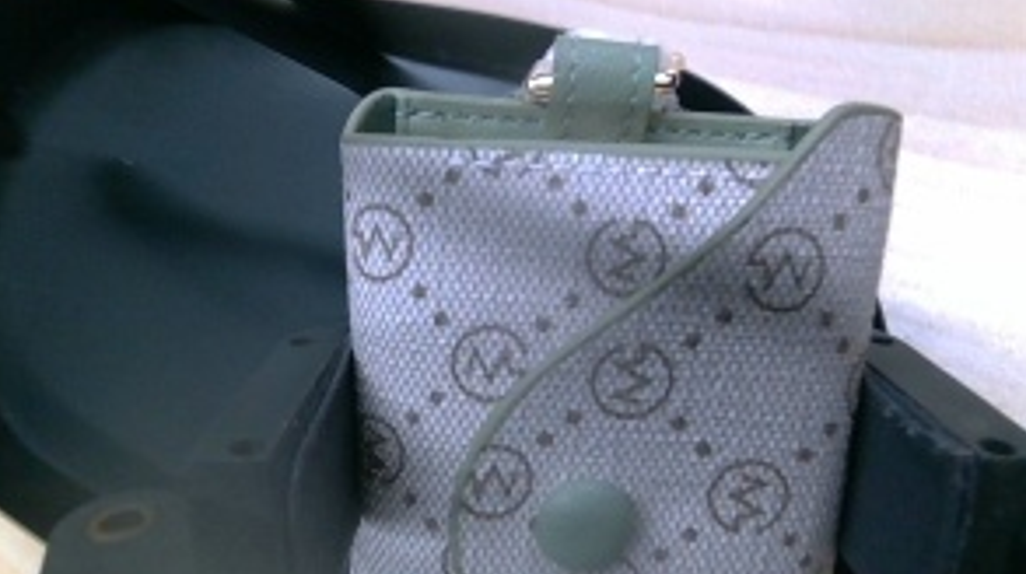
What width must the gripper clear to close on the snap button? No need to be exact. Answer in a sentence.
To grasp the snap button, the gripper must open about 1 centimetre.
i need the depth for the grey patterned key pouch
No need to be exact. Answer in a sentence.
Looking through the camera, the grey patterned key pouch is about 8 centimetres away.
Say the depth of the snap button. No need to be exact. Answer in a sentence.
Judging by eye, the snap button is 8 centimetres from the camera.
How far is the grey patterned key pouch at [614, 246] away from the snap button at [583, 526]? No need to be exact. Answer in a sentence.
The vector from the grey patterned key pouch at [614, 246] to the snap button at [583, 526] has a length of 3 centimetres.
